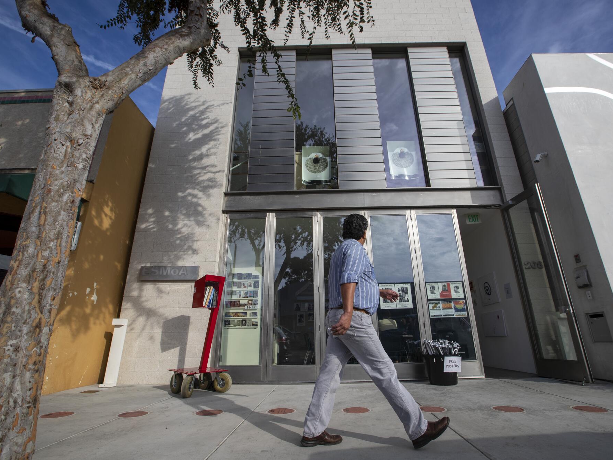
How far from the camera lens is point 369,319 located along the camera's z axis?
7.23 feet

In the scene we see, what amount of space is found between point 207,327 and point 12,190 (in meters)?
3.07

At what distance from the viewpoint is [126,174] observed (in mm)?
5617

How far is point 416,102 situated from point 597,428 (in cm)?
590

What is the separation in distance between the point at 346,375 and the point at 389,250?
6.89 feet

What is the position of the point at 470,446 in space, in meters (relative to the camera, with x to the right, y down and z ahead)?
(0.99, 1.31, 1.91)

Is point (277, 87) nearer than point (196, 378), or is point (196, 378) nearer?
point (196, 378)

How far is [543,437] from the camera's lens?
201 cm

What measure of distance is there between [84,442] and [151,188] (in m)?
4.57

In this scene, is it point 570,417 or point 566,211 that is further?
point 566,211

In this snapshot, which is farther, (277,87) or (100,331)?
(277,87)

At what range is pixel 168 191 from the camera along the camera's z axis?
5916 mm

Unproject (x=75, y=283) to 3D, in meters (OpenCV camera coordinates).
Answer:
(-3.12, 0.73, 4.42)

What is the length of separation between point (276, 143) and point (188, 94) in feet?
7.06

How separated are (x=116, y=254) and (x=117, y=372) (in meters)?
1.79

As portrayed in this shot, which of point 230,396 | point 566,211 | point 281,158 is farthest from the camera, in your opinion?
point 281,158

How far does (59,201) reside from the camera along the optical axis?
1.99m

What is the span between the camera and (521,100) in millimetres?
5672

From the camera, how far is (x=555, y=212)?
4.95 meters

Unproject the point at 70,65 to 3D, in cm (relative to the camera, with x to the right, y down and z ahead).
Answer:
(-177, -124, 246)

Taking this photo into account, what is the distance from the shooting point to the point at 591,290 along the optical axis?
431 cm

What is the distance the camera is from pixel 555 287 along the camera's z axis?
4.49 metres

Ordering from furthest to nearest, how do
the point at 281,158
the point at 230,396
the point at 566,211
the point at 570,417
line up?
the point at 281,158 → the point at 566,211 → the point at 230,396 → the point at 570,417
